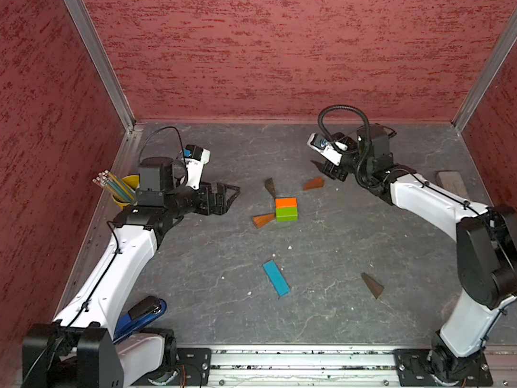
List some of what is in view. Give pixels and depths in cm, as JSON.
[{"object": "orange triangular block", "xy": [259, 221], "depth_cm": 96.0}, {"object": "green rectangular block", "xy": [282, 214], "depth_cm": 96.8}, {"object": "bundle of pencils", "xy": [118, 187], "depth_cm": 89.2}]
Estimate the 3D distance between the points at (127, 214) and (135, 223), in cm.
3.0
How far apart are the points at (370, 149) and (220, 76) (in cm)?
58.7
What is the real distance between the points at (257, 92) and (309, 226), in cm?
47.6
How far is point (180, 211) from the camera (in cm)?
69.4
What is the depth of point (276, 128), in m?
1.217
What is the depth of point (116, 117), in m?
1.209
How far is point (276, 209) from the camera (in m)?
0.979
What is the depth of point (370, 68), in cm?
107.7
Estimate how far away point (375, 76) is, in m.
1.105
